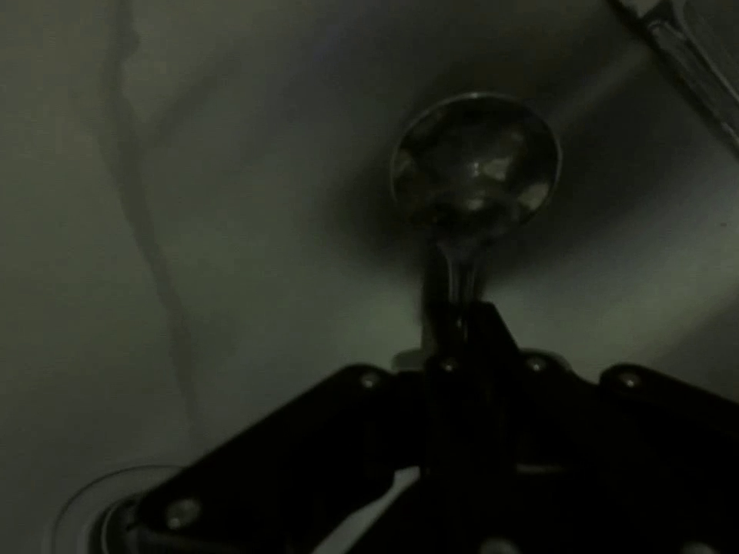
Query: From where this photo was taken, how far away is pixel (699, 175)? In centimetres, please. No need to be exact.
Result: 16 centimetres.
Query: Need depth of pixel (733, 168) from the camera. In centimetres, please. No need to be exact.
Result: 16 centimetres.
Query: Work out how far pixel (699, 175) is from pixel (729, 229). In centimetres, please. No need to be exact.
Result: 2 centimetres.
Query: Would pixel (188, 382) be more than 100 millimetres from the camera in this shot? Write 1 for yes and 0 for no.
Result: 1
